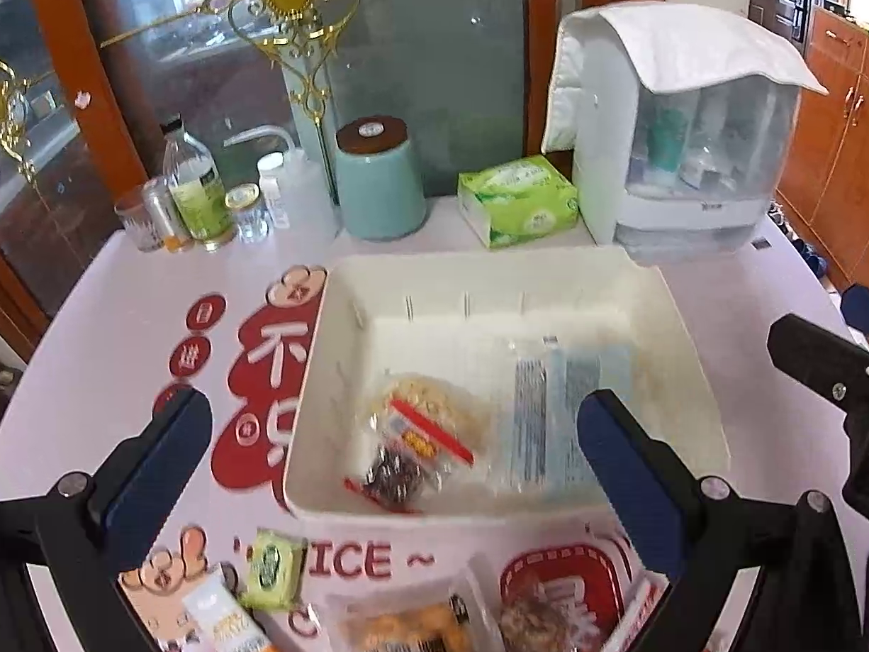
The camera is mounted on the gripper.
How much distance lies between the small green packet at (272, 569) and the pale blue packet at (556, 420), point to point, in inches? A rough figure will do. 10 in
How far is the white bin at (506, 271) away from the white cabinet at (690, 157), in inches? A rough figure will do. 10 in
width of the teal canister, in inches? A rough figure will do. 4 in
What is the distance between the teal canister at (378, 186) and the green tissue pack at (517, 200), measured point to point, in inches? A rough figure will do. 6 in
